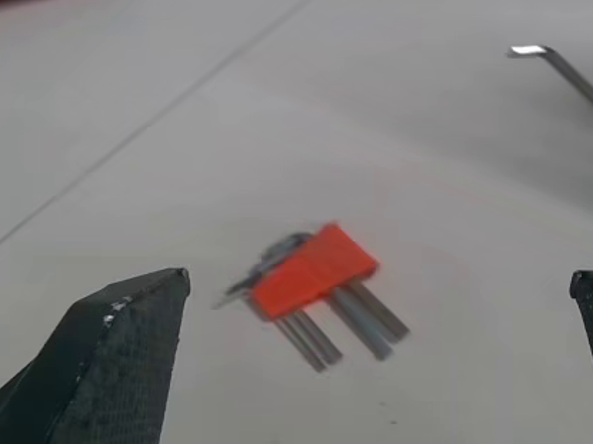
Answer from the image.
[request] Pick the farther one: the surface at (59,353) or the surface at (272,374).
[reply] The surface at (272,374) lies farther out.
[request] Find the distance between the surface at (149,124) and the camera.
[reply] 11.7 inches.
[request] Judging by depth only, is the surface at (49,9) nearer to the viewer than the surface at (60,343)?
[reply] no
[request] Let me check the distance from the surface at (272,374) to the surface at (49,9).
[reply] Just about 12.6 inches.
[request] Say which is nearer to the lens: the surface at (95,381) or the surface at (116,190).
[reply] Pretty sure it's the surface at (95,381).
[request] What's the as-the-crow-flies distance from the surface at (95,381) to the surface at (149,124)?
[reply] ~9.7 inches
